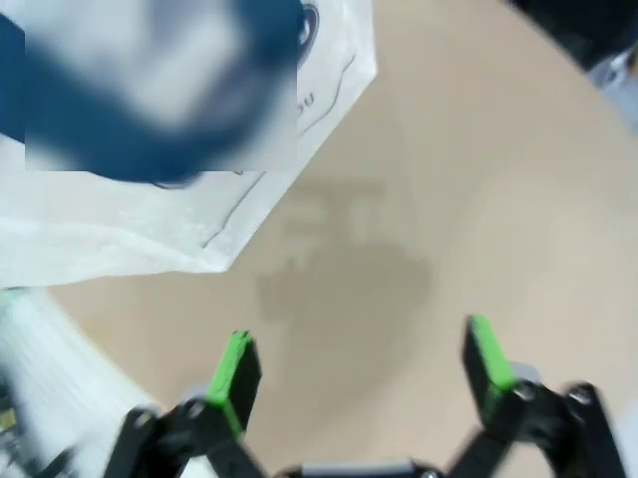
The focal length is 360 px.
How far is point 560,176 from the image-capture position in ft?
1.010

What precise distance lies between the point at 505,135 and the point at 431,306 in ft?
0.602

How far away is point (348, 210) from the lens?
33.0 cm

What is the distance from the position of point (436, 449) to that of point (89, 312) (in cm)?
41.5

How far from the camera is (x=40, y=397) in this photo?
0.380 meters

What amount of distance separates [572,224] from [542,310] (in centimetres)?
9.4

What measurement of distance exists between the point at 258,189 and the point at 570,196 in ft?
1.034

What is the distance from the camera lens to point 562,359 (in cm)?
31.5

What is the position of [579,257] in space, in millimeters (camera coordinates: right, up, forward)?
(279, -8, 309)

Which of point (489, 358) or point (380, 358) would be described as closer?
point (489, 358)

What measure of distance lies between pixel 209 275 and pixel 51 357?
0.267 m

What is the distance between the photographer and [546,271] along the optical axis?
12.36 inches

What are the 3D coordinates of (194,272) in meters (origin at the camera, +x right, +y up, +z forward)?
(-0.115, -0.022, 0.343)

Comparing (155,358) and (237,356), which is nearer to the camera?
(237,356)

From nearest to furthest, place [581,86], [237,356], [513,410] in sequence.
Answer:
[513,410] → [237,356] → [581,86]

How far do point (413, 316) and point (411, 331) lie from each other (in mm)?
15

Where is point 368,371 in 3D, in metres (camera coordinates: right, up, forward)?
(0.054, -0.118, 0.336)

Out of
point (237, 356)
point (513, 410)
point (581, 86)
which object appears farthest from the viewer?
point (581, 86)

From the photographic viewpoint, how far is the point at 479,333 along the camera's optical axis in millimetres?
117

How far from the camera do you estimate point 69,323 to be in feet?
1.199

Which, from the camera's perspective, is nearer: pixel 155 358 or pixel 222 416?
pixel 222 416

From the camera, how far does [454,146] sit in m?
0.318

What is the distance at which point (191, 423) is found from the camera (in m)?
0.090
